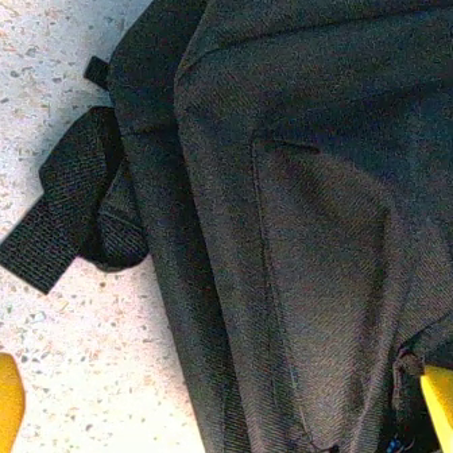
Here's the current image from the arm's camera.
**If this picture were projected onto a translucent screen, which side would the bag at (383, 113) be on for someone watching from behind it: right or left?**
Left

**Which half of the photo, right or left, would you crop off to keep the part of the bag at (383, 113)?**
Left

